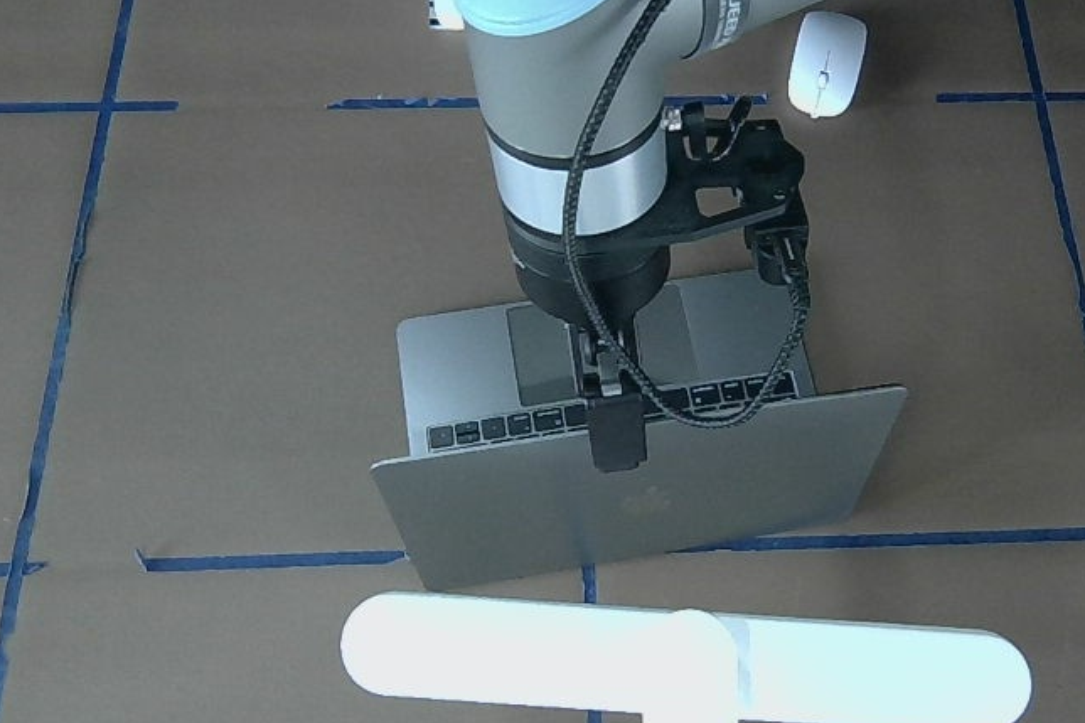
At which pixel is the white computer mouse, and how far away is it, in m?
(829, 46), 1.007 m
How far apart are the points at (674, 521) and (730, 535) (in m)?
0.041
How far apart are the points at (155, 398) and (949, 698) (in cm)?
65.4
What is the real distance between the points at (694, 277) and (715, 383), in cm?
9.5
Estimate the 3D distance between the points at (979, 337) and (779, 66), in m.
0.300
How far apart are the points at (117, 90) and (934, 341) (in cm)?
71.1
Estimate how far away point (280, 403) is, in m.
0.876
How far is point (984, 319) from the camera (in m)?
0.927
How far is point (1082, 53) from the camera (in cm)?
105.0
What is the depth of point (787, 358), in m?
0.892
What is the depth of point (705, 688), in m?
0.448
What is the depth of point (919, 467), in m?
0.878
